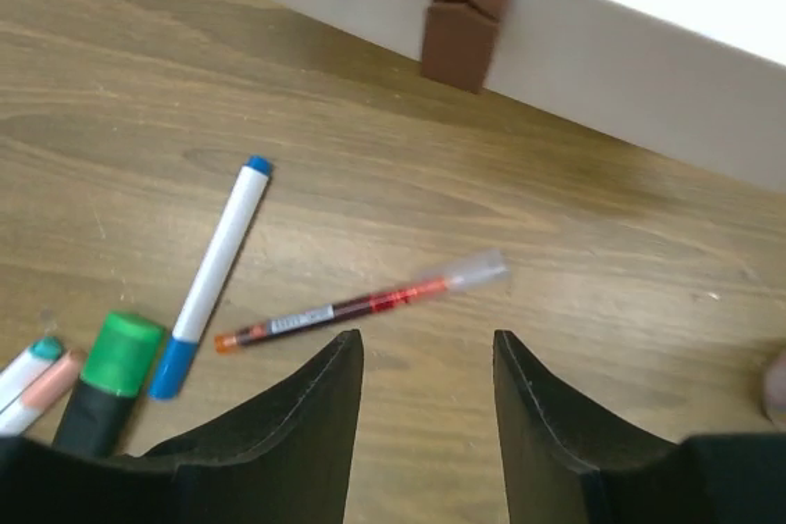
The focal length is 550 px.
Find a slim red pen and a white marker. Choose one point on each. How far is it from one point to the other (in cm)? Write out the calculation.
Slim red pen: at (357, 306), depth ≈ 25.7 cm
White marker: at (213, 274), depth ≈ 25.6 cm
Difference in the image plane ≈ 7.0 cm
Depth difference = 25.7 - 25.6 = 0.1 cm
Straight-line distance = √(difference in the image plane² + depth difference²) = √(7.0² + 0.1²) = 7.0 cm
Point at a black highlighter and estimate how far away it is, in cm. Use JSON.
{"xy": [106, 384], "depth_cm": 24.6}
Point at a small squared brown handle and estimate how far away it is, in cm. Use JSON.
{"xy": [461, 29], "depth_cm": 14.2}
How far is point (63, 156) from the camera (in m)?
0.267
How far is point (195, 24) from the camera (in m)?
0.272
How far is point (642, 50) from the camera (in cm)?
13.6
